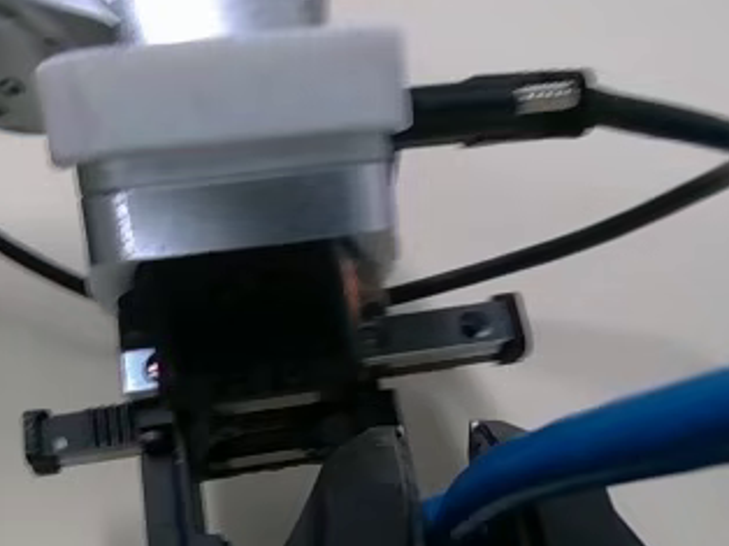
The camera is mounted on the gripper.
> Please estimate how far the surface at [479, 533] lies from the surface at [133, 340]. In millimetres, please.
approximately 99mm
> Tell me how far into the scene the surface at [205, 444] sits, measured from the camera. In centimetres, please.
approximately 16.6cm
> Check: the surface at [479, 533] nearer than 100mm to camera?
yes
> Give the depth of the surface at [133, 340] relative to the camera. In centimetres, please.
approximately 16.2cm
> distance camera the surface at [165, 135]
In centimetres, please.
approximately 12.5cm
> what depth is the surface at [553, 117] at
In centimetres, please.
approximately 14.6cm
